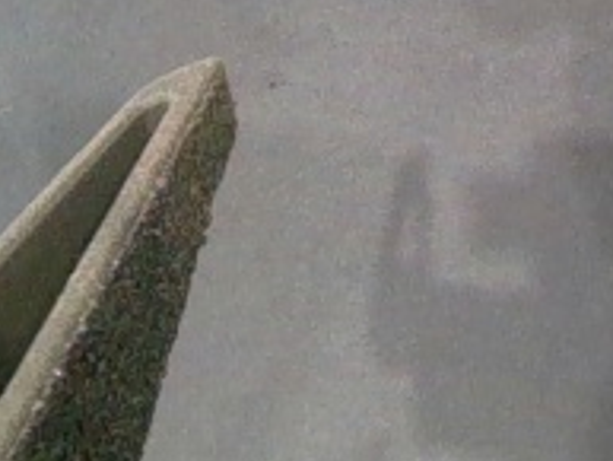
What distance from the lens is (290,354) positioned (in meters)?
0.32

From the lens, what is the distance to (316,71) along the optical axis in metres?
0.31

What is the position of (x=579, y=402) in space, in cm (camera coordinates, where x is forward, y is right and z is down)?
(29.9, 8.0, 5.1)

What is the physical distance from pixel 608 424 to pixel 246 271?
11.6 cm

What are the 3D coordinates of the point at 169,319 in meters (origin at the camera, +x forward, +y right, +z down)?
(0.113, -0.013, 0.009)

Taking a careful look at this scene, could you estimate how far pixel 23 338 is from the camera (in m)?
0.10

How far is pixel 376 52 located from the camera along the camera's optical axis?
0.993ft

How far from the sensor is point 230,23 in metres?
0.31

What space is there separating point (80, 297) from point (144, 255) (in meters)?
0.01

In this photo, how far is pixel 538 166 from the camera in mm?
295

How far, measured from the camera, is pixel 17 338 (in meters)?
0.10

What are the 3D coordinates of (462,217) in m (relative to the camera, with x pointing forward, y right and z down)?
(0.302, 0.046, -0.004)

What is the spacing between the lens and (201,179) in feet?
0.40

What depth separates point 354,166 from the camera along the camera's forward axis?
0.31 m
